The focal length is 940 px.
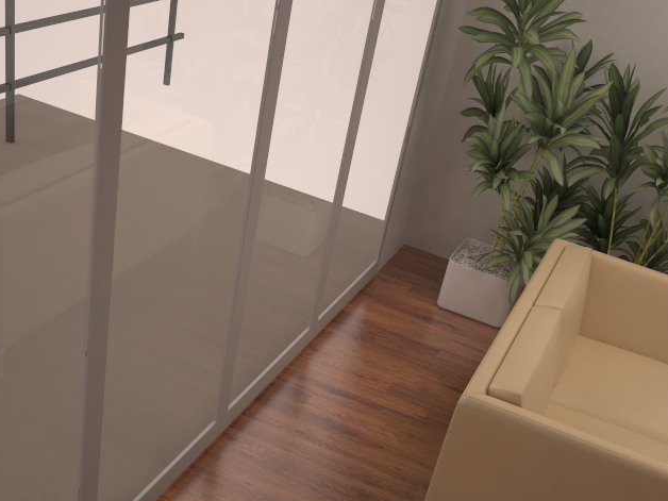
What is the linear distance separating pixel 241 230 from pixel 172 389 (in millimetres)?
660

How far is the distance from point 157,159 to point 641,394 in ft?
8.65

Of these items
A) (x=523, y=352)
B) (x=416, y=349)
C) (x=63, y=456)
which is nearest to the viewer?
(x=63, y=456)

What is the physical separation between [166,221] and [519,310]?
1709mm

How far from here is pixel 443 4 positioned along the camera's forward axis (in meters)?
5.29

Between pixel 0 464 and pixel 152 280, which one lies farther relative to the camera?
pixel 152 280

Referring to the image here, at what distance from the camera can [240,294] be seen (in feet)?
12.5

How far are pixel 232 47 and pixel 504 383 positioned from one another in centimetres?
150

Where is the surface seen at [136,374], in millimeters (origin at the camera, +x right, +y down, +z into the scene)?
(-669, 418, 3147)

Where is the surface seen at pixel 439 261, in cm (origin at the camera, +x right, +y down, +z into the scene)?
(70, 7, 628)

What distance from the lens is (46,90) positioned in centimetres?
224

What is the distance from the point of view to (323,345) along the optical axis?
5.03 meters

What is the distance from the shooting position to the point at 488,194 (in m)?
6.08

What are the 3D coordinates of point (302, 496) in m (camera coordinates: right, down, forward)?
(-0.13, 1.03, 3.87)

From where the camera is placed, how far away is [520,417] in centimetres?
329

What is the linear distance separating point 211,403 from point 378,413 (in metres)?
0.98

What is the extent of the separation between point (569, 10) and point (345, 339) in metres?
2.25

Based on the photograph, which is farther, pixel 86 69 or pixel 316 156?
pixel 316 156

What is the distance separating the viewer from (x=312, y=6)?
3577mm

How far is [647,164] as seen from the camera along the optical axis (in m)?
4.84

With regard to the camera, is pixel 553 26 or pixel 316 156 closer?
pixel 316 156

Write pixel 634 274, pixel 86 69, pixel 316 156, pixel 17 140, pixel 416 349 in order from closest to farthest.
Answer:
pixel 17 140, pixel 86 69, pixel 316 156, pixel 634 274, pixel 416 349

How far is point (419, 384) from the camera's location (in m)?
4.85
